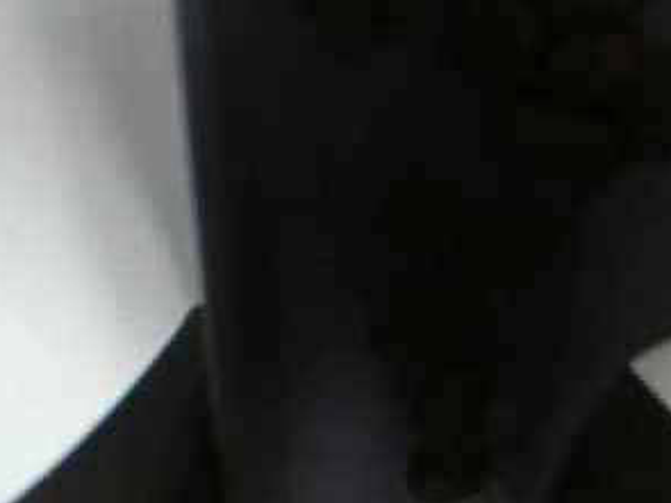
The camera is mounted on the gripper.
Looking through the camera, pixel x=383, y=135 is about 11.2 cm away.
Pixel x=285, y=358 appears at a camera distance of 12.6 cm.
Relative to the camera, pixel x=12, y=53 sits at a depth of 11.0 cm.
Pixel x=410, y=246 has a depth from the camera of 11.7 cm.
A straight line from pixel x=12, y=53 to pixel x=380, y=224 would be 4.0 cm long.
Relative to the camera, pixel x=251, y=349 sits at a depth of 12.5 cm.
